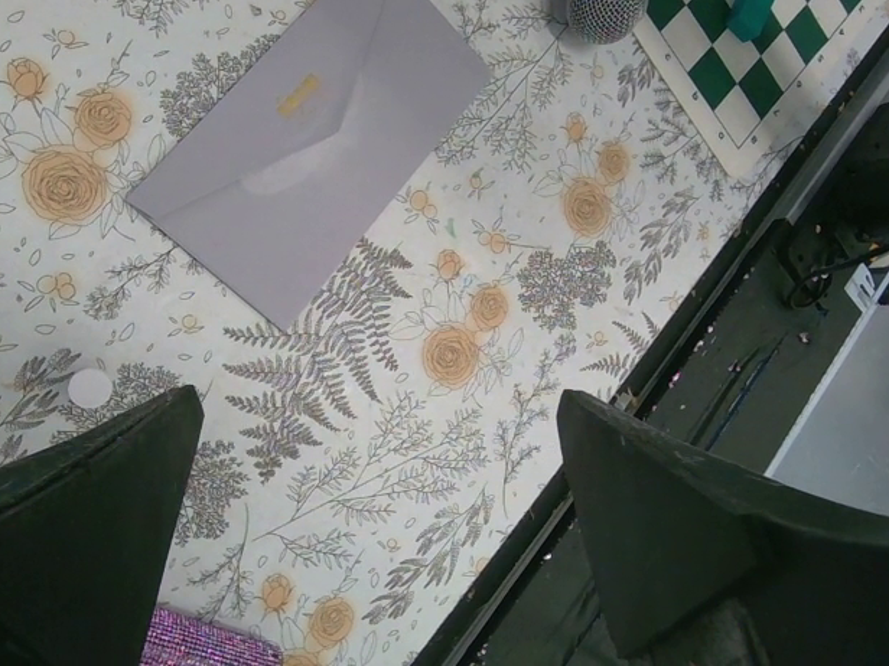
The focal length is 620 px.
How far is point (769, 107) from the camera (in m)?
0.497
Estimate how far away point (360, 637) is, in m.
0.370
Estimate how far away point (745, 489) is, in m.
0.086
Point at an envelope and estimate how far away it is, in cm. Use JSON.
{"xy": [309, 134], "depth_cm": 35.4}
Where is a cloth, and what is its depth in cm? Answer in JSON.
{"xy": [377, 398], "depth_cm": 37.6}
